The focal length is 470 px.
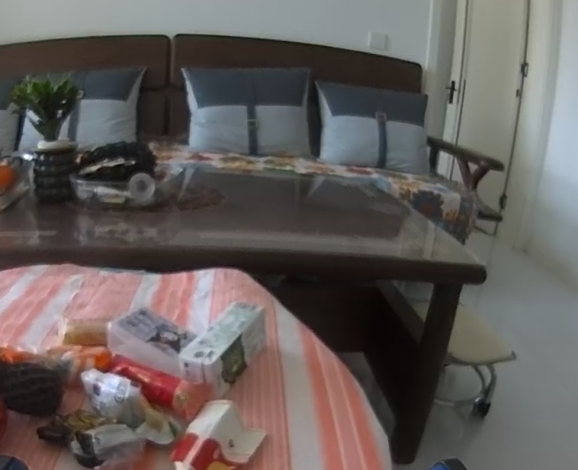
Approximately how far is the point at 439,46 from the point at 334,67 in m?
0.67

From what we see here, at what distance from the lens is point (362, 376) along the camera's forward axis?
1243mm

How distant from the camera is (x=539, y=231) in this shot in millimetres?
2698

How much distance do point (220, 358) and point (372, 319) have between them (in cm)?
80.3

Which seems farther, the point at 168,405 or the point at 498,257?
the point at 498,257

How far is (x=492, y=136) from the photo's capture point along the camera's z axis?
305.6 cm

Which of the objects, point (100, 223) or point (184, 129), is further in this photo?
point (184, 129)

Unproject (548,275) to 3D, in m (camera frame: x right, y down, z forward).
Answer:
(1.518, 0.160, 2.446)

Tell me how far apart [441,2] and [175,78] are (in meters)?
1.49

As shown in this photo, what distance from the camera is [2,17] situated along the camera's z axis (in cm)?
194.5

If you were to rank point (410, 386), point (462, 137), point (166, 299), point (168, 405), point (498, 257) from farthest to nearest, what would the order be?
1. point (462, 137)
2. point (498, 257)
3. point (410, 386)
4. point (166, 299)
5. point (168, 405)

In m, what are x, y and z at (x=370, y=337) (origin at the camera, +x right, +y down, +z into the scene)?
(0.210, 0.254, 1.167)

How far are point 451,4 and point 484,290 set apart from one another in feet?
7.15

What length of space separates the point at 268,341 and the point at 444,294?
18.05 inches

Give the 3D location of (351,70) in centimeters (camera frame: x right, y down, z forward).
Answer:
(32.5, -83.4, 226.9)

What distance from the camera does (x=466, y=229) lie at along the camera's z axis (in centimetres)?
185.2

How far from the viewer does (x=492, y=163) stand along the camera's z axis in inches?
72.60

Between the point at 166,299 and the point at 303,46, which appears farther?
the point at 303,46

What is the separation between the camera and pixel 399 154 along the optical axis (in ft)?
7.11

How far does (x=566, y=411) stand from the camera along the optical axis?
1211 millimetres

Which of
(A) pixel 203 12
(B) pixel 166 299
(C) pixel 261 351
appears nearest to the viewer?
(C) pixel 261 351

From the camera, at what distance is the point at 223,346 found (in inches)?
16.52

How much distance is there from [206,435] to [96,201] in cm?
67.5
